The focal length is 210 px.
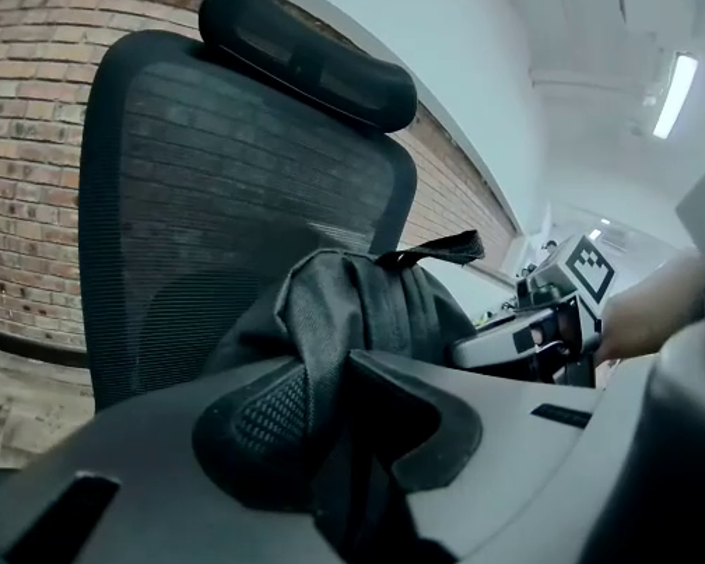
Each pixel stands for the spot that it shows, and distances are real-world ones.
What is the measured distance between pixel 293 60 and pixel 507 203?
7.407 feet

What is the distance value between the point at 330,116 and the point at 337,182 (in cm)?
10.7

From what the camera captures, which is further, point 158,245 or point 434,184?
point 434,184

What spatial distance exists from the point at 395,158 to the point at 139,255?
0.42m

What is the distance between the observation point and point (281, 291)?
103 millimetres

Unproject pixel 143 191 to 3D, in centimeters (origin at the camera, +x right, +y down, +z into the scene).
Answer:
(-20.8, -8.5, 13.8)

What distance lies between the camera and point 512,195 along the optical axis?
1693 mm

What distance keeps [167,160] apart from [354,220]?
27.5cm

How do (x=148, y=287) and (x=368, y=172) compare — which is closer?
(x=148, y=287)

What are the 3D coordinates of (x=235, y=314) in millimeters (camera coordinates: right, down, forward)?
(-145, 44, 243)

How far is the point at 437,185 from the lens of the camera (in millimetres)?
1137

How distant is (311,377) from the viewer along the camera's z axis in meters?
0.09

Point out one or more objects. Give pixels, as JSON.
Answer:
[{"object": "mesh backrest", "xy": [200, 174]}]

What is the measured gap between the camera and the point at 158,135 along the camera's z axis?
0.13 metres

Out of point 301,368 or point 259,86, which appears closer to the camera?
point 301,368

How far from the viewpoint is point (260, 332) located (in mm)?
99

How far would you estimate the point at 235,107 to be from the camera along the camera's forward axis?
17.4 cm

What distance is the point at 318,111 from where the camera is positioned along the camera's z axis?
0.25 metres
